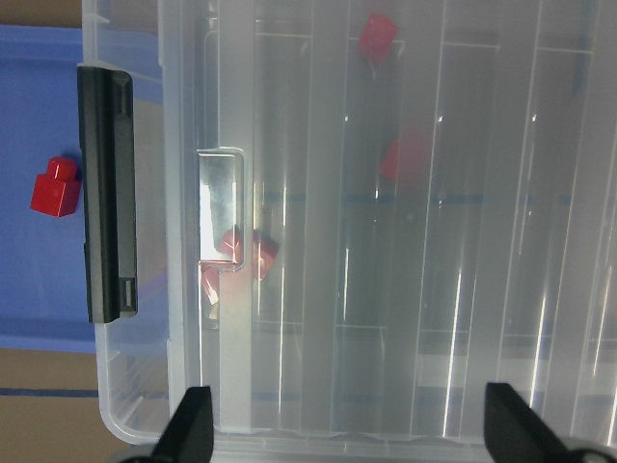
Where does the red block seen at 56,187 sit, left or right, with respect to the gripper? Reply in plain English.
The lateral correction needed for the red block seen at 56,187 is to the left.
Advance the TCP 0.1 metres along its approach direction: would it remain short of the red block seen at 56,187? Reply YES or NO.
YES
